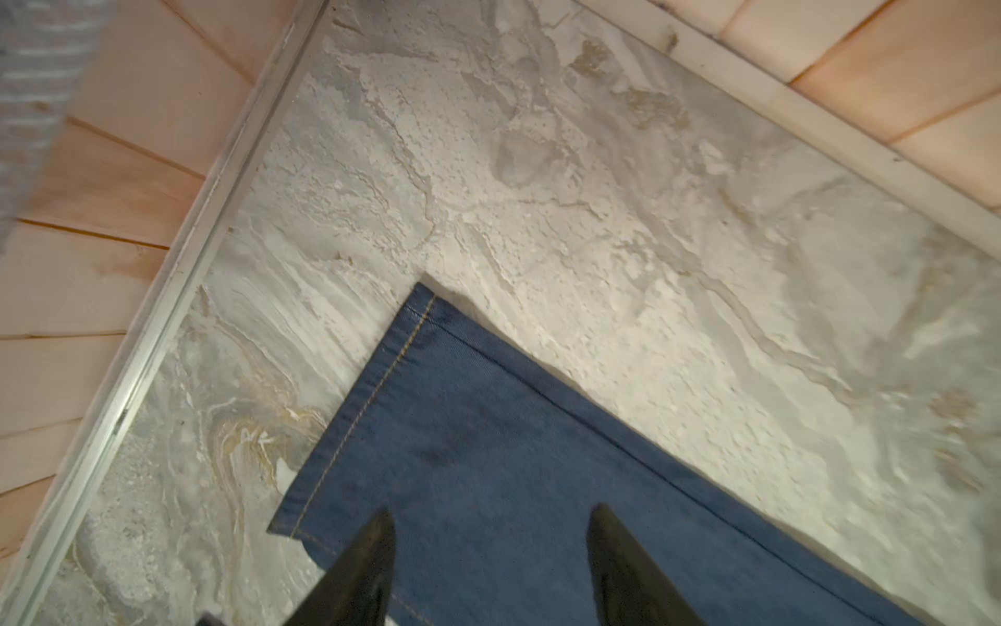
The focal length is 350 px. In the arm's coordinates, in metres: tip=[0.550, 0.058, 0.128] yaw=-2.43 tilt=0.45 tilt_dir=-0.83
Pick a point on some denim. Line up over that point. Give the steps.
Denim: at (460, 440)
Where the gripper would land: (495, 409)
Offset right in the picture ≈ -0.021 m
Offset up in the picture ≈ -0.016 m
Picture right, in the arm's axes = (cos(yaw), sin(yaw)) = (cos(-2.43), sin(-2.43)) = (-0.757, -0.653)
Picture up, in the arm's axes = (-sin(yaw), cos(yaw)) = (0.653, -0.757)
Move = offset right × picture right + offset up × picture up = -0.021 × (-0.757, -0.653) + (-0.016) × (0.653, -0.757) = (0.005, 0.026) m
Goal = tip + move = (0.550, 0.058) + (0.005, 0.026) = (0.555, 0.084) m
Distance to move = √(0.005² + 0.026²) = 0.026 m
Lined up before moving (within 0.02 m)? 0.026 ≥ 0.02, so no
